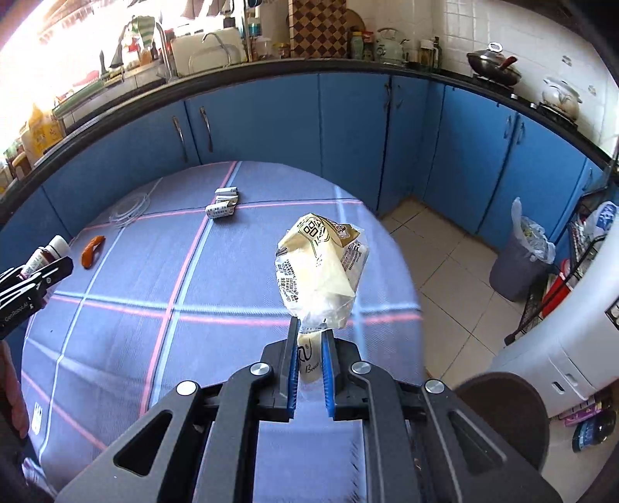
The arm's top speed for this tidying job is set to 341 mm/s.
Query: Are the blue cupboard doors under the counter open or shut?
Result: The blue cupboard doors are shut.
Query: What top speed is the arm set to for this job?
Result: 341 mm/s
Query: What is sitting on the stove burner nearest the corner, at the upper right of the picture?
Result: A dark pan with a lid
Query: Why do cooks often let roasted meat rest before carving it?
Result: Resting helps the meat hold on to more of its juices when it is cut.
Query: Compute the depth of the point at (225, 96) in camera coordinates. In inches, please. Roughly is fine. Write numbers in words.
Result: sixteen inches
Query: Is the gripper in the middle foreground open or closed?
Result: It is mostly closed, with its jaws pinched around something.
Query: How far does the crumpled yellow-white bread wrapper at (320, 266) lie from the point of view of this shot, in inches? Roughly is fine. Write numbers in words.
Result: four inches
